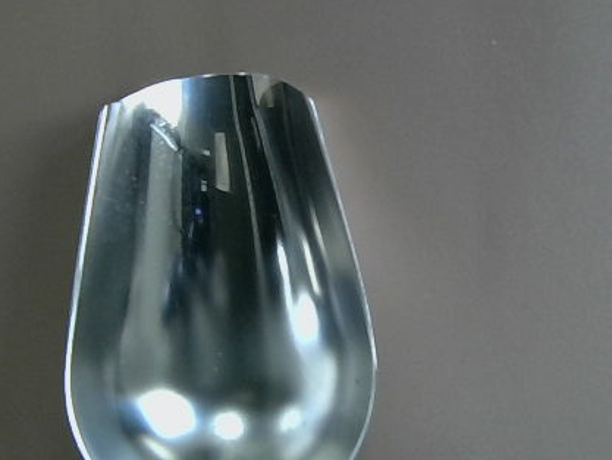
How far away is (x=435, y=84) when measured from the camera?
0.237 m

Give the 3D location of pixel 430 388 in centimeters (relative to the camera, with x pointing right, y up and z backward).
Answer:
(4.6, -5.9, -25.0)

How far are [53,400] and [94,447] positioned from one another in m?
0.051

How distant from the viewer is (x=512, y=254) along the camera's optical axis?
241 millimetres

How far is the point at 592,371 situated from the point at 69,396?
0.599ft

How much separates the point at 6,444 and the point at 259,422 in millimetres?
106

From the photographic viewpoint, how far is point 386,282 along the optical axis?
0.247 m

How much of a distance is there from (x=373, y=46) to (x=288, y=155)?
0.160ft

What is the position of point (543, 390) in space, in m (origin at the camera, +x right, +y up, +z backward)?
(0.088, -0.059, -0.246)

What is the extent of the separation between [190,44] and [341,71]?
54 millimetres

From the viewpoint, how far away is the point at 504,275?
0.243m

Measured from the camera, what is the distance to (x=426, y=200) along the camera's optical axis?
24.2 cm

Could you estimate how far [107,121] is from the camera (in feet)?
0.793

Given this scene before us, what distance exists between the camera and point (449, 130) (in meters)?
0.239

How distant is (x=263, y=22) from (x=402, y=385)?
0.461ft

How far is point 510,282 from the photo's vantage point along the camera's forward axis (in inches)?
9.55

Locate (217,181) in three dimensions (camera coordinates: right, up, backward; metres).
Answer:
(-0.030, 0.017, -0.235)

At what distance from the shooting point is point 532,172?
237 mm
